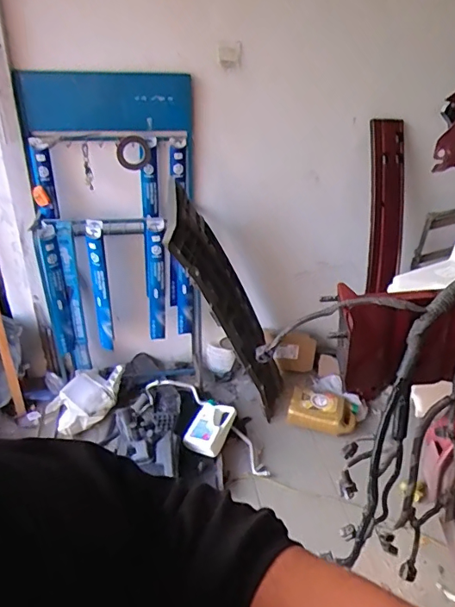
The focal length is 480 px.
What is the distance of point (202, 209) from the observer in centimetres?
197.9

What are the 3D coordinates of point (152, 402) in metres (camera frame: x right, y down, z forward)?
(-0.316, 0.418, 2.051)

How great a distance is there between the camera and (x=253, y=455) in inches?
75.71

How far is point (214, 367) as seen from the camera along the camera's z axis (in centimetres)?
225.4

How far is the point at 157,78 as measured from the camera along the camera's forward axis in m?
1.548

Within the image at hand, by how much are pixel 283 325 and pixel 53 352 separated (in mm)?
1078

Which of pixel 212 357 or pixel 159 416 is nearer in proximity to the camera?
pixel 159 416

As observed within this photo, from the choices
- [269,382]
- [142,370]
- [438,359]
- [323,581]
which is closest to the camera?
[323,581]

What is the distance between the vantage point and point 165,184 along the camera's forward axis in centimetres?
178.3

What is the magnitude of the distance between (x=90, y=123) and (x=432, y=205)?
4.327 feet

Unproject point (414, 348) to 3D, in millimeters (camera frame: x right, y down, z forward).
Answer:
(206, 50, 533)

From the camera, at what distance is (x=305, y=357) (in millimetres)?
2361

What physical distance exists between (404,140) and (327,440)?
3.971ft

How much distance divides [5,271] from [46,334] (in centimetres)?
30.4

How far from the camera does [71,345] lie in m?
1.918

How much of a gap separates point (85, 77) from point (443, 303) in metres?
1.263

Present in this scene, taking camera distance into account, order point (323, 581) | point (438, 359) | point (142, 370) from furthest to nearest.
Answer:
point (142, 370) > point (438, 359) > point (323, 581)

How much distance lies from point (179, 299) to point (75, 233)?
0.505 metres

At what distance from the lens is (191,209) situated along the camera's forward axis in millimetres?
1629

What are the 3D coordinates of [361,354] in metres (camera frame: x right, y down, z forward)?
(0.173, 0.066, 0.626)

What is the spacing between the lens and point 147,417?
6.418ft

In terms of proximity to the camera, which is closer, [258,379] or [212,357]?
[258,379]

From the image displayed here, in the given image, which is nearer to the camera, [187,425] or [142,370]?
[187,425]
